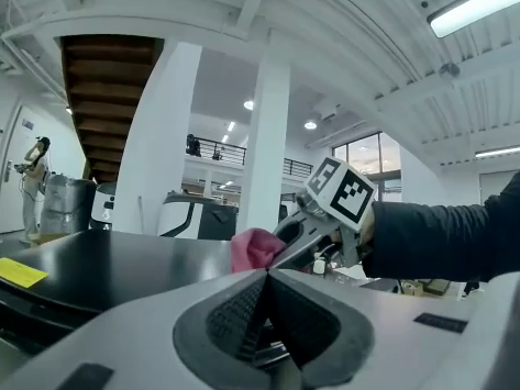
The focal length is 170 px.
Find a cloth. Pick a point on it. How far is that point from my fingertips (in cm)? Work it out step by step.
Where the fingertips would meet: at (275, 264), depth ≈ 11.0 cm
Cloth: at (253, 251), depth ≈ 20.4 cm
Forward = object depth − fingertip depth = 20.4 − 11.0 = 9.4 cm
Right of the fingertips ≈ -2.1 cm
Down from the fingertips ≈ 2.7 cm
Straight-line distance = √(forward² + right² + down²) = √(9.4² + (-2.1)² + 2.7²) = 10.0 cm
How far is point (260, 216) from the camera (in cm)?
105.0
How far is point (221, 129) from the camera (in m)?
6.790
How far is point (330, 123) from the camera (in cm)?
629.5
